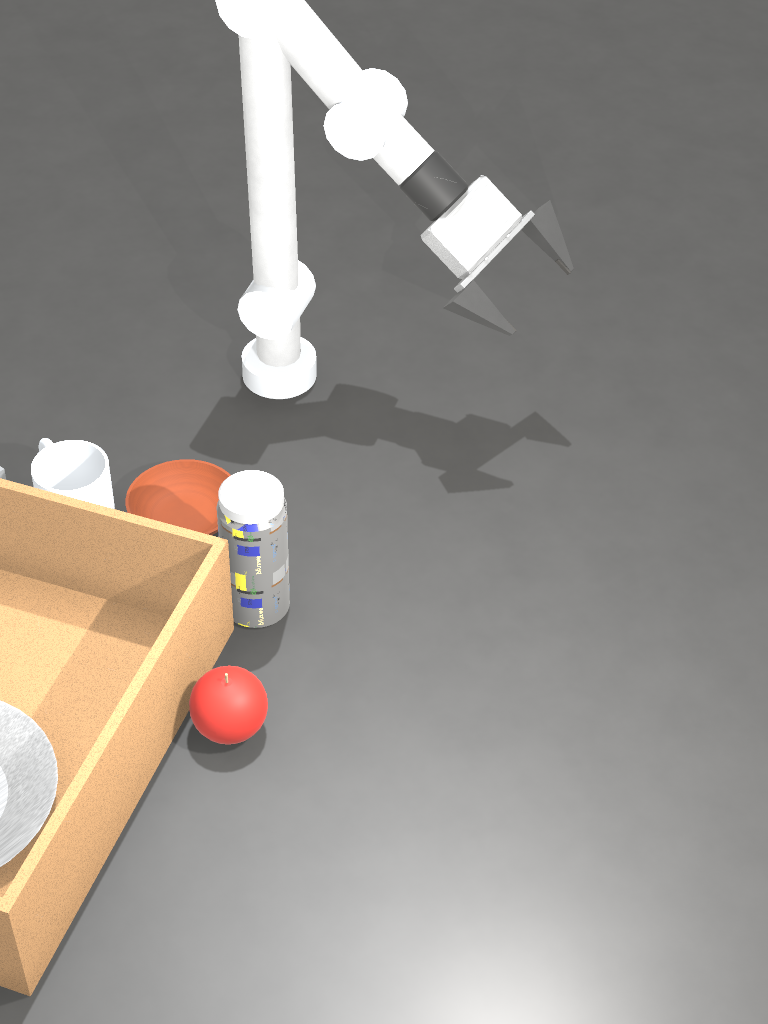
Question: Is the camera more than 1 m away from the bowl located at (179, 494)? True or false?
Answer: true

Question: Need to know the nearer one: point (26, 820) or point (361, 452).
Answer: Point (26, 820) is nearer.

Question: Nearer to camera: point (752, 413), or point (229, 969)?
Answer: Closer: point (229, 969)

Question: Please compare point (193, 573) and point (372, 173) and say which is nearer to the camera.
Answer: That would be point (193, 573).

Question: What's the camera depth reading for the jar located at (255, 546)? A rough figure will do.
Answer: 1.4 m from the camera.

